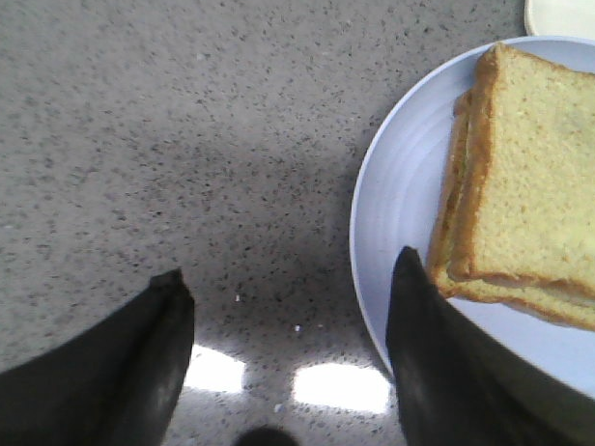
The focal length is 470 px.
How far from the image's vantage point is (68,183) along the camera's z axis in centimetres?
26.9

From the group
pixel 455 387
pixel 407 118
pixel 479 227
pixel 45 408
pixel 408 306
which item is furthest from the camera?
pixel 407 118

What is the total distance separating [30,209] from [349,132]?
18.5cm

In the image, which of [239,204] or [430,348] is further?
[239,204]

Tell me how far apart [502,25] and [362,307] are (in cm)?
20.0

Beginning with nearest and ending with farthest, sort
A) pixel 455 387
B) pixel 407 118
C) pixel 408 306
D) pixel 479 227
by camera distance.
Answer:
pixel 455 387 → pixel 408 306 → pixel 479 227 → pixel 407 118

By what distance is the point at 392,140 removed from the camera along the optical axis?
255 mm

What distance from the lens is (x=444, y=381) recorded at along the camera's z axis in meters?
0.089

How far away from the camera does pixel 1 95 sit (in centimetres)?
27.6

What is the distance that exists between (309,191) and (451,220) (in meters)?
0.080

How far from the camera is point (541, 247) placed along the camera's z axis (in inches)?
8.07

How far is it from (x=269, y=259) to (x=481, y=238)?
115 mm

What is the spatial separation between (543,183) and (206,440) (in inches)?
8.12

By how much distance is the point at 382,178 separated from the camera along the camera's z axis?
258 mm

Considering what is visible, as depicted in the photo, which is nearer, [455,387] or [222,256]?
[455,387]

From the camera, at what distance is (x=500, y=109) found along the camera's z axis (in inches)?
8.63

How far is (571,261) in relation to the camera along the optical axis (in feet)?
0.676

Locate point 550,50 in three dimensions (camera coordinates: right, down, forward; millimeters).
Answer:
(139, -95, 258)

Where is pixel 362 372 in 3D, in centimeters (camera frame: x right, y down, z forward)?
(3.5, 8.0, 25.9)

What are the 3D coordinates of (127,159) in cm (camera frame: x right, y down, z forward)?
(-9.8, -3.6, 27.2)

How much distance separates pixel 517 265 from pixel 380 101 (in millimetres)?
130

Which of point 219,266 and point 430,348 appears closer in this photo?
point 430,348

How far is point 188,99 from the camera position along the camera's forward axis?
279mm
